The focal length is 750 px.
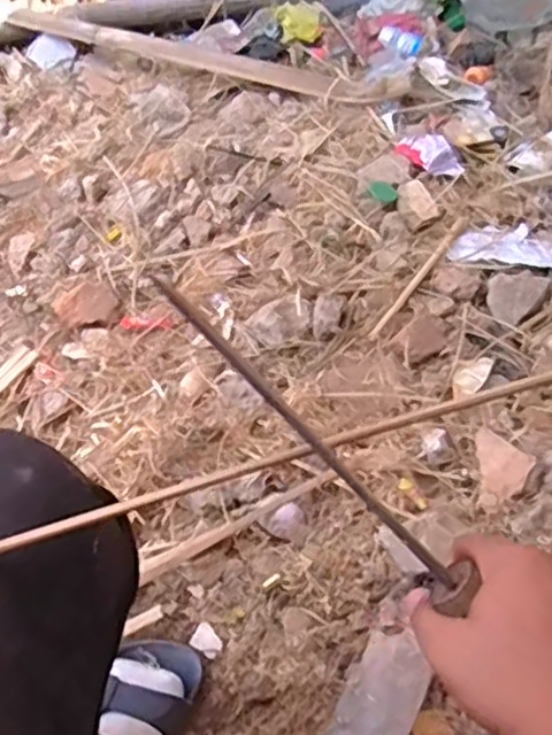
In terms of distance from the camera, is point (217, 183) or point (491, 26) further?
point (491, 26)

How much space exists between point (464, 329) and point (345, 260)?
0.193m

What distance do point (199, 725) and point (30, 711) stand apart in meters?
0.393

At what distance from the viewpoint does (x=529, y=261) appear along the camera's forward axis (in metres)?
1.048

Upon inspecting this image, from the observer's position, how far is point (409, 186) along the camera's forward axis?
1.121m

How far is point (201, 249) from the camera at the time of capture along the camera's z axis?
42.01 inches

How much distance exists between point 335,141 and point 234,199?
7.94 inches

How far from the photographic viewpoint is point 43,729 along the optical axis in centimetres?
38.4

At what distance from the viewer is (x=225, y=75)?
1.305m

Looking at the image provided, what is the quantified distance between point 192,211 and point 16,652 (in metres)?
0.820

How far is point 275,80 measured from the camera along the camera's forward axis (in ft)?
4.230

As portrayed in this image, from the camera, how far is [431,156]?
3.731 feet

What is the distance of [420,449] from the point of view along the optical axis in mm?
866

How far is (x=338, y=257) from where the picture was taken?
105.1cm

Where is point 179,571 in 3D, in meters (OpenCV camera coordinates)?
(-0.102, 0.216, 0.792)

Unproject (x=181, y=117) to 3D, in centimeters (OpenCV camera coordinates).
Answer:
(-15.4, -40.6, 123.8)

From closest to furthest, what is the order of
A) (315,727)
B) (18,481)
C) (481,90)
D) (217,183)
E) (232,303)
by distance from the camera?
(18,481) < (315,727) < (232,303) < (217,183) < (481,90)

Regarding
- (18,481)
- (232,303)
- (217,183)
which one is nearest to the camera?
(18,481)

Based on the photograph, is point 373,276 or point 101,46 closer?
point 373,276

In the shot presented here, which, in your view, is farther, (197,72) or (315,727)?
(197,72)

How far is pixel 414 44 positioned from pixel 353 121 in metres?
0.234

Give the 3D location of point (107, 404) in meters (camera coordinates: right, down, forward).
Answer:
(-0.203, 0.045, 0.911)

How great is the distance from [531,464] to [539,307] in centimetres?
24.6
